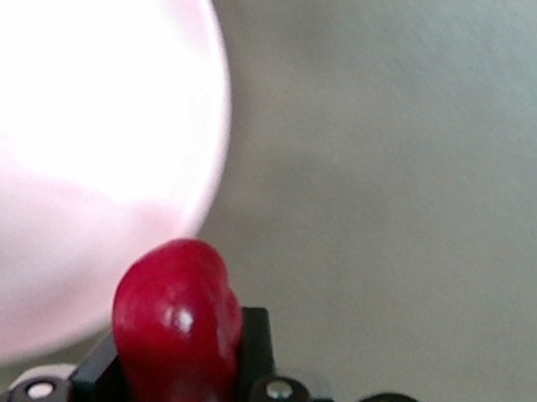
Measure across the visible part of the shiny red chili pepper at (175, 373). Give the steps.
Real size ≈ 2.3 cm
Edges: (124, 373), (236, 374)
Size in the image = √((236 - 124)² + (374 - 373)²) = 112 px
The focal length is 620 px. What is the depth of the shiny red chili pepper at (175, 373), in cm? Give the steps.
Distance from the camera = focal length × real size / size in the image = 620 × 2.3 / 112 = 12.7 cm
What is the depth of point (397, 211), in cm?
26.0
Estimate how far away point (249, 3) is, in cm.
22.2
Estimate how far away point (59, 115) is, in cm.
22.1
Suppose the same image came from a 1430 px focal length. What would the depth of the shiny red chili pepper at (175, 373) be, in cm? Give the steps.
Distance from the camera = focal length × real size / size in the image = 1430 × 2.3 / 112 = 29.4 cm
